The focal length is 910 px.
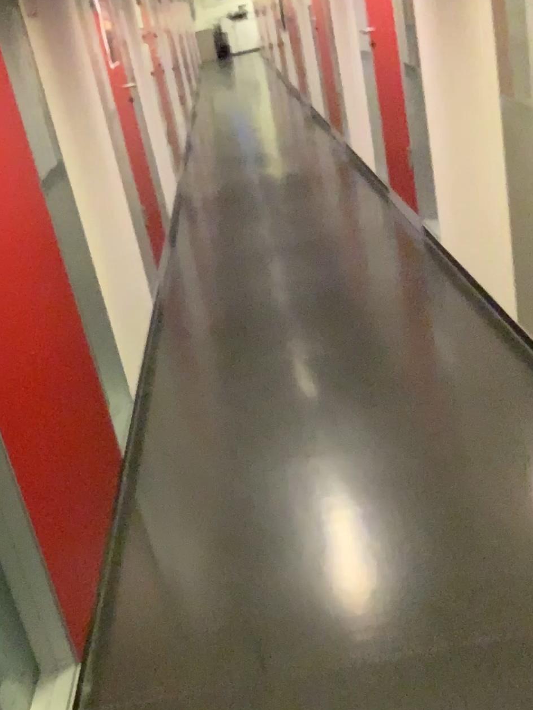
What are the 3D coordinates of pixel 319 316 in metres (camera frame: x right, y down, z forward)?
(0.25, -0.18, 4.24)

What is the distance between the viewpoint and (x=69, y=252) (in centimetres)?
311

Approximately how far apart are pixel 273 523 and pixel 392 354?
1.22 m

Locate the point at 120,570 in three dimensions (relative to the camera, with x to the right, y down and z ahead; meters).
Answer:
(-0.42, 0.62, 2.56)

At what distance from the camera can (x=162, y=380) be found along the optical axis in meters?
3.85

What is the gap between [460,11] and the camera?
10.7 ft

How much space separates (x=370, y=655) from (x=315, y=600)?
26 cm

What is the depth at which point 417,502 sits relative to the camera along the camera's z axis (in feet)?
8.57

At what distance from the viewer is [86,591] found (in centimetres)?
233

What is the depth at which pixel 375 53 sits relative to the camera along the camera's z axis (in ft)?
16.3

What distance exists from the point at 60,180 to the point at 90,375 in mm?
708

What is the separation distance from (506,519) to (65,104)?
231cm

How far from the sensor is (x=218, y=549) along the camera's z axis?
2577 millimetres

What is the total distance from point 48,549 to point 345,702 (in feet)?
2.53

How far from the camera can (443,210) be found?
4.18 metres

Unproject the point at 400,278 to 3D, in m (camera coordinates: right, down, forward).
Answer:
(0.67, -0.38, 4.58)

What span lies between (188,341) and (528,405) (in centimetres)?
173

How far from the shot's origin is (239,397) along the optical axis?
3.54 metres
